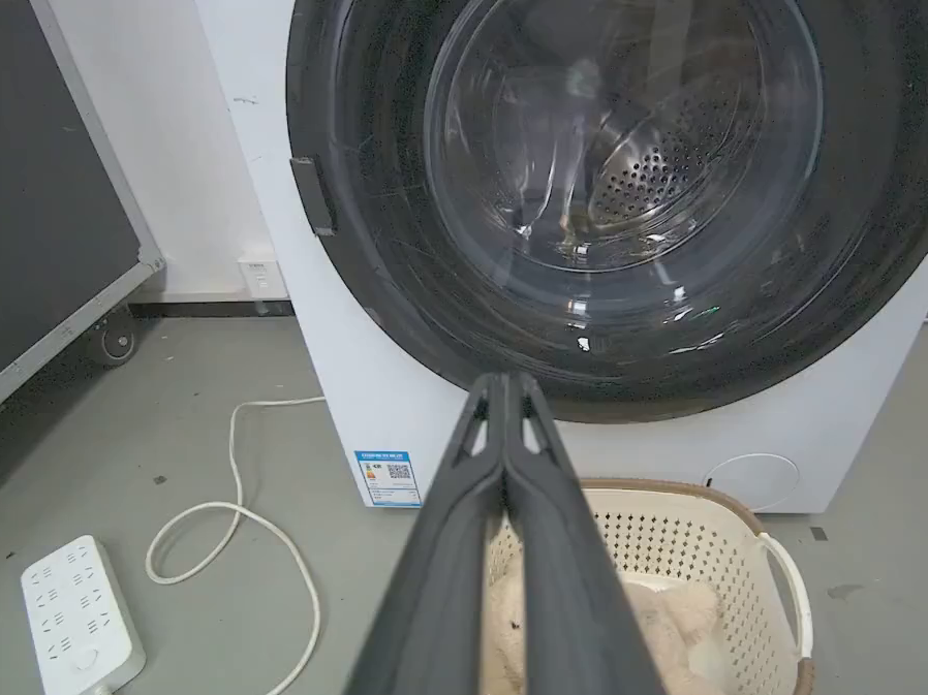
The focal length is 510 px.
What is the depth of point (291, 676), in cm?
54.9
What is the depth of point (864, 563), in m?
0.620
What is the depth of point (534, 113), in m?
0.415
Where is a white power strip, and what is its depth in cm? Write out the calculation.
Pixel: (84, 638)
Opposite edges: (35, 647), (127, 611)
Size in pixels = sqrt((127 - 35)**2 + (647 - 611)**2) = 99 px
Actual size ~ 10.8 cm
Depth = focal length * actual size / size in pixels = 510 * 10.8 / 99 = 55.6 cm
